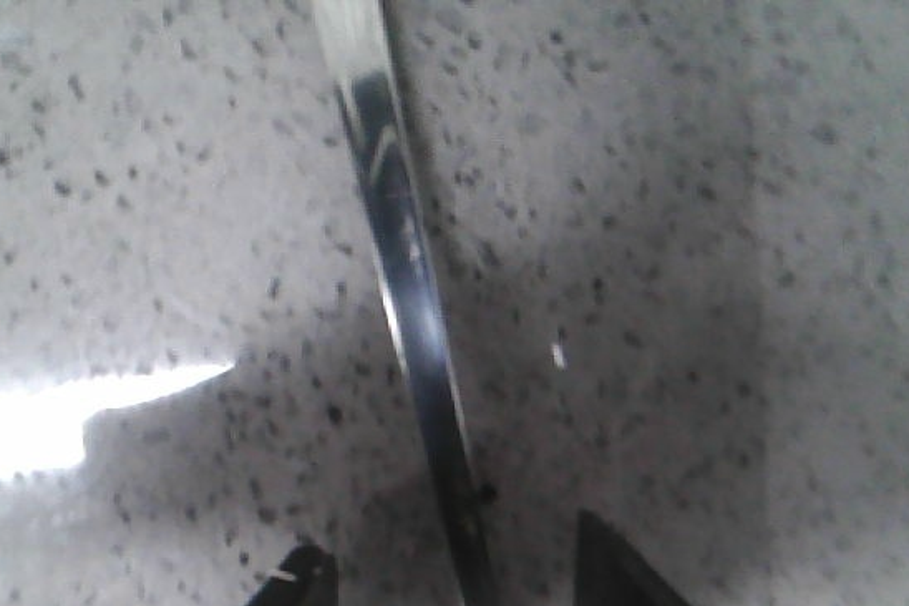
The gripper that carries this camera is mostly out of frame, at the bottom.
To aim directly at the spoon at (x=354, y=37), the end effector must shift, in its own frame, up.
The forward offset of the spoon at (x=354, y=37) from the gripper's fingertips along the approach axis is 2 centimeters.
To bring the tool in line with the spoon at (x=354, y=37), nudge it left.
